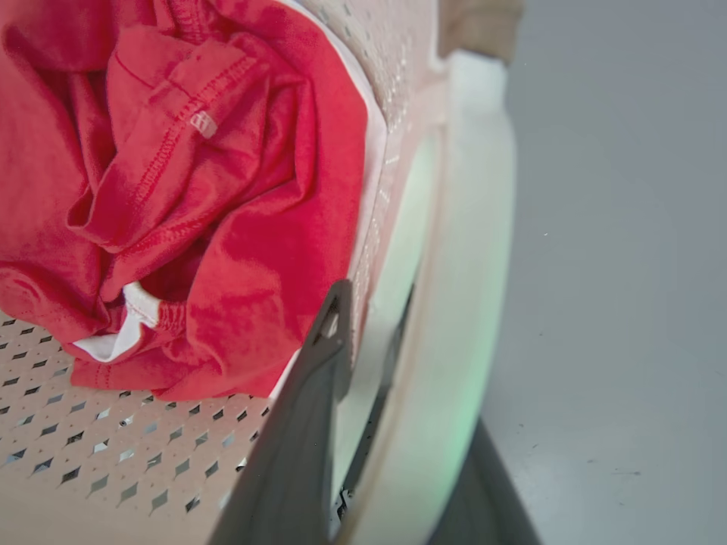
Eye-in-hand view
(1) How far do you reckon the point at (711, 129) is from the point at (603, 383)?
(A) 0.092 m (B) 0.048 m (C) 0.025 m (D) 0.176 m
Solution: D
(2) Would you say the point at (711, 129) lies more than 0.5 m from where the camera is?
(A) Yes (B) No
Solution: B
(3) how far the point at (664, 167) from the point at (629, 441)
(A) 0.128 m (B) 0.191 m
Solution: B
(4) In this image, is the point at (603, 383) over 0.6 m away from the camera?
(A) No (B) Yes
Solution: A
(5) In the actual world, the point at (656, 352) is how far from the point at (631, 226)?
(A) 0.060 m (B) 0.090 m
Solution: B
(6) What is the distance between the camera and the point at (664, 167)?
(A) 0.105 m (B) 0.506 m (C) 0.231 m
Solution: C
(7) How far away from the viewer does the point at (656, 352) sit?
(A) 0.251 m (B) 0.137 m
Solution: A
(8) Give the depth of the point at (629, 441) relative to the camera.
(A) 0.111 m (B) 0.264 m (C) 0.171 m (D) 0.072 m
Solution: B
